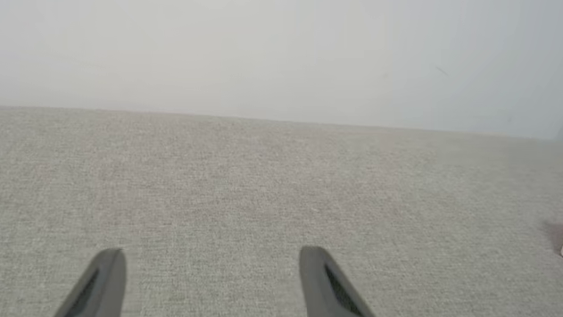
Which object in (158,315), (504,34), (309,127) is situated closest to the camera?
(158,315)

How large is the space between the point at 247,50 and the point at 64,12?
0.741 feet

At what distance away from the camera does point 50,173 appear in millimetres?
281

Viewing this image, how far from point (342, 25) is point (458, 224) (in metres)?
0.357

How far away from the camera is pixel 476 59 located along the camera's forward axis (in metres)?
0.658

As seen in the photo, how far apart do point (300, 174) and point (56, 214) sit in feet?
0.559

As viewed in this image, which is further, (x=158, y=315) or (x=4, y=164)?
(x=4, y=164)

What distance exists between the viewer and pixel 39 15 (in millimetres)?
484

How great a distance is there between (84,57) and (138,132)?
22.7 centimetres

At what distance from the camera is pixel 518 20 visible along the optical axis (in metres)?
0.641

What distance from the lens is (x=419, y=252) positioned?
267mm

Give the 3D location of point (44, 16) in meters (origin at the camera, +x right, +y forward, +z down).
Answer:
(-0.277, 0.485, -0.169)

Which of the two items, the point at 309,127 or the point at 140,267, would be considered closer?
the point at 140,267

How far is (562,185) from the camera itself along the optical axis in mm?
383

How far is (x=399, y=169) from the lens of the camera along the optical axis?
357 mm

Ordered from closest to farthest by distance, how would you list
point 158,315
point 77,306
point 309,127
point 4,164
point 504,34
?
point 77,306, point 158,315, point 4,164, point 309,127, point 504,34

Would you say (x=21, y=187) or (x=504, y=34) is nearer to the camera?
(x=21, y=187)

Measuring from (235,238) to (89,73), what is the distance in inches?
15.27

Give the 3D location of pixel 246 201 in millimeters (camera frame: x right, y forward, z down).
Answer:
(-22, 283, 27)

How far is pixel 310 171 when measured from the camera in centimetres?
33.1

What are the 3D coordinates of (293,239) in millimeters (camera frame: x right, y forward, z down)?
(7, 255, 47)

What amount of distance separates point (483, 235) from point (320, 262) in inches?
9.24

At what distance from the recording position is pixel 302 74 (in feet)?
1.976
